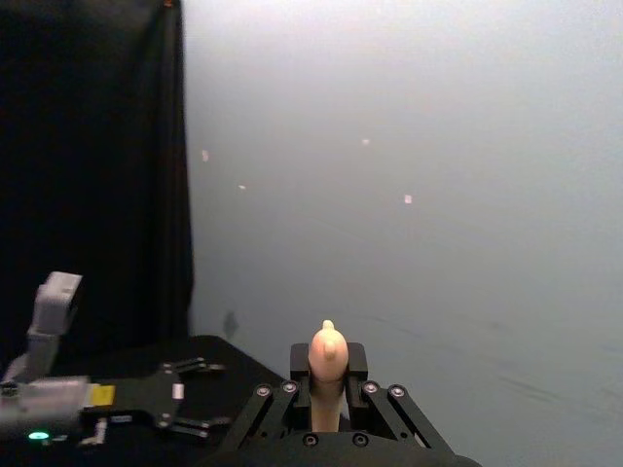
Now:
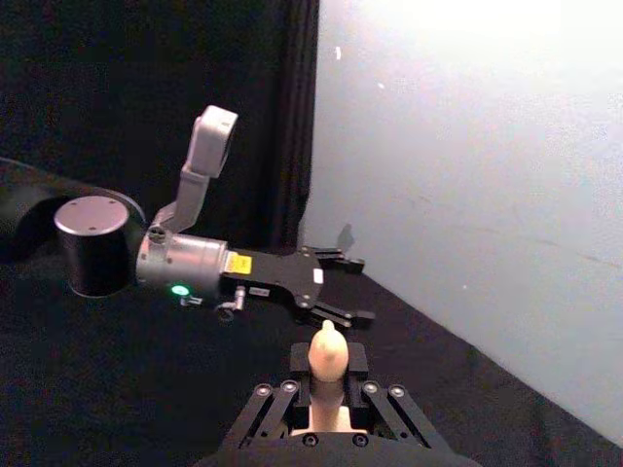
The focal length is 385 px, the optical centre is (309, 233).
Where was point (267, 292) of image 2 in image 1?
[129, 417]
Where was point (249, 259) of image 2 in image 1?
[111, 388]
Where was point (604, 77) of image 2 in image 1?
[387, 195]
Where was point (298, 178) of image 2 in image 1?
[181, 269]
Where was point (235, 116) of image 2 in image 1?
[77, 278]
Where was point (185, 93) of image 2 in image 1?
[54, 202]
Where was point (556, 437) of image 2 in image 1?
out of view
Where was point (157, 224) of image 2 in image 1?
[9, 379]
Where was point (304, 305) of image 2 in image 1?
[162, 424]
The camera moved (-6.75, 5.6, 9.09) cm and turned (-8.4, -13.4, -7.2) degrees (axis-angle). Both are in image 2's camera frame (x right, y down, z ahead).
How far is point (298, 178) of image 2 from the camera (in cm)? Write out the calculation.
In image 1: (181, 269)
Lens distortion: small
Without the rotation = (181, 269) rotated by (8.4, 13.4, 7.2) degrees = (276, 202)
Shift in y = 202 − 178 = 24 px
Pixels from centre = 202 − 233 = -31 px
Depth = (focal length × move down − pixels from centre × move ahead) / shift = (385 × 5.6 − (-31) × 9.09) / 24 = (2156 − (-281.79)) / 24 = 2437.79 / 24 = 101.6 cm
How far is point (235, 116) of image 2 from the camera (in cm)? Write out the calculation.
In image 1: (77, 278)
Lens distortion: small
Without the rotation = (77, 278) rotated by (8.4, 13.4, 7.2) degrees = (186, 198)
Shift in y = 198 − 116 = 82 px
Pixels from centre = 198 − 233 = -35 px
Depth = (focal length × move down − pixels from centre × move ahead) / shift = (385 × 5.6 − (-35) × 9.09) / 82 = (2156 − (-318.15)) / 82 = 2474.15 / 82 = 30.2 cm
